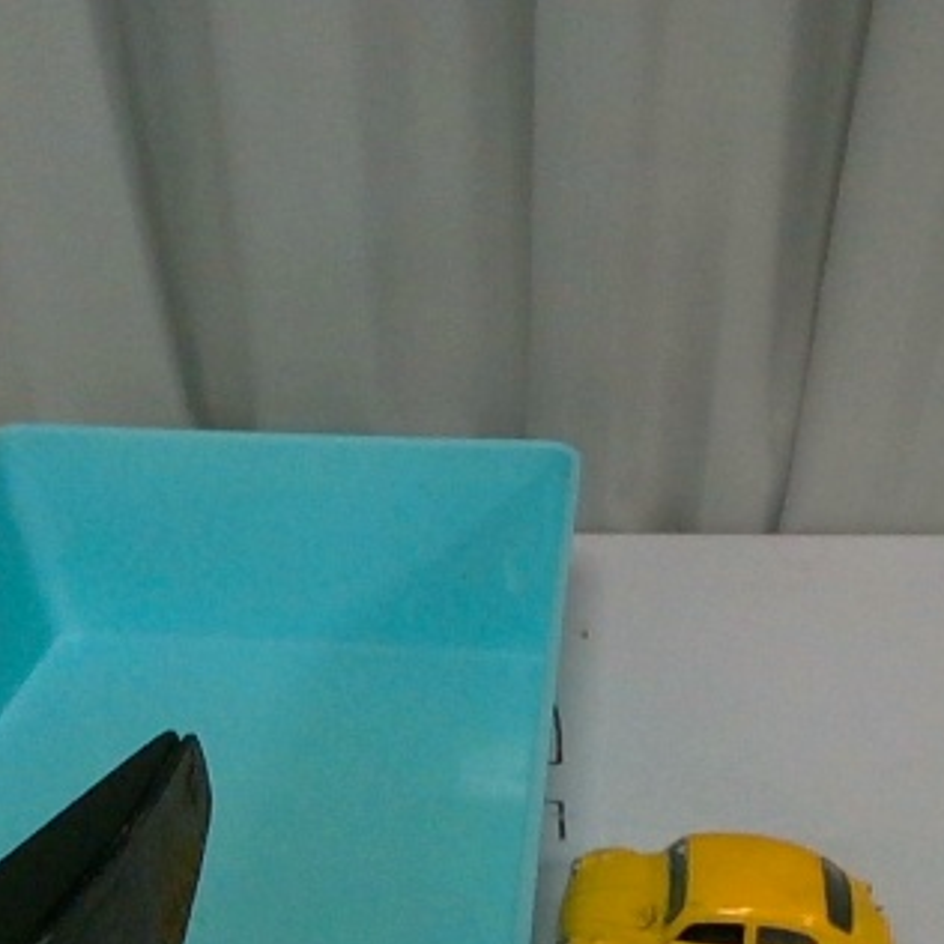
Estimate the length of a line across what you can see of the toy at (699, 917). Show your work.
True size ≈ 10.4 cm
Edges: (561, 907), (892, 933)
Size in the image = √((892 − 561)² + (933 − 907)²) = 332 px
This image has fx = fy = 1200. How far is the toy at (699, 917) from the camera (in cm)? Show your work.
Depth = focal length × true size / size in the image = 1200 × 10.4 / 332 = 37.6 cm
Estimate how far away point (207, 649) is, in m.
0.51
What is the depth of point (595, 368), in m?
0.56
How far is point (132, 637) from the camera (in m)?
0.52
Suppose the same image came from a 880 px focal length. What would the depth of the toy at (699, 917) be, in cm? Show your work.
Depth = focal length × true size / size in the image = 880 × 10.4 / 332 = 27.6 cm
